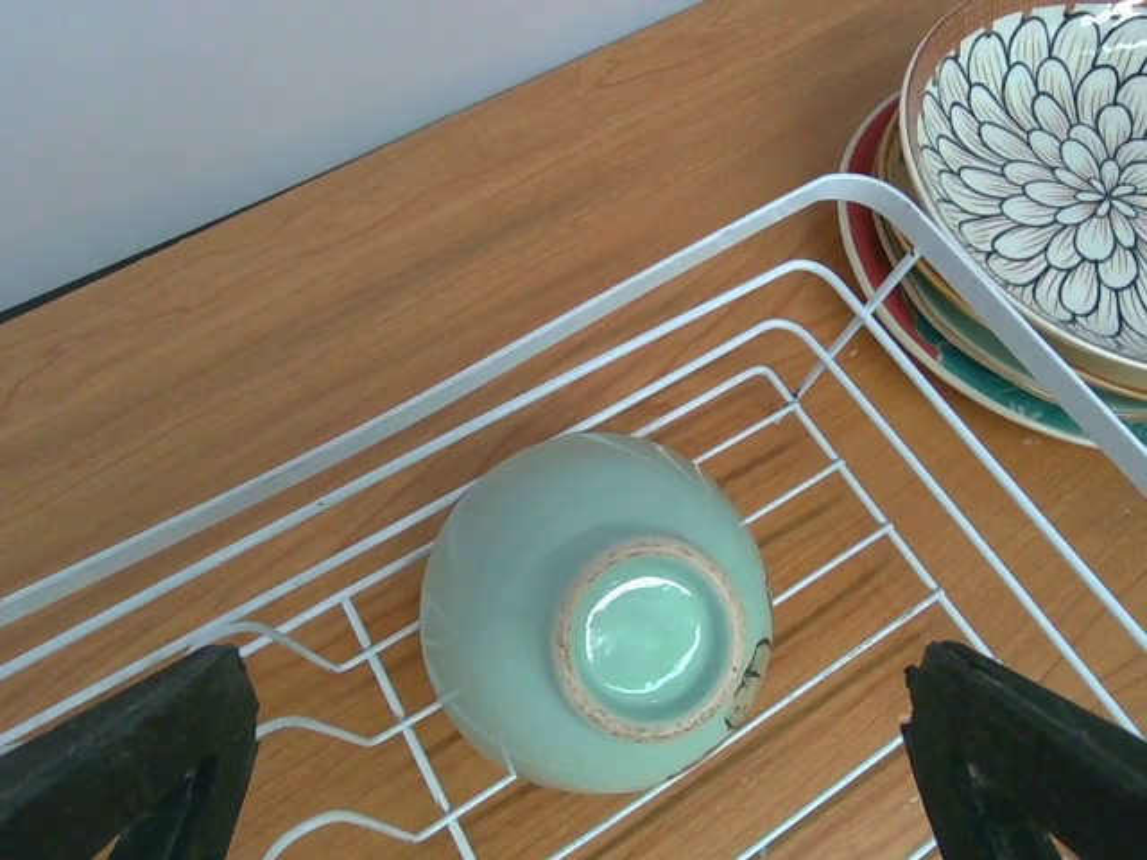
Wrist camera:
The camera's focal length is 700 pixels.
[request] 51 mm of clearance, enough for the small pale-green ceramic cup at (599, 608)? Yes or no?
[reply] no
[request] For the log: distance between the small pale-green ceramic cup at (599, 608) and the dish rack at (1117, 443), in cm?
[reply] 14.2 cm
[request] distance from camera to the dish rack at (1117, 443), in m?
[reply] 0.181 m
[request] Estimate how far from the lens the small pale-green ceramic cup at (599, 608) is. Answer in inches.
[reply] 7.2 in
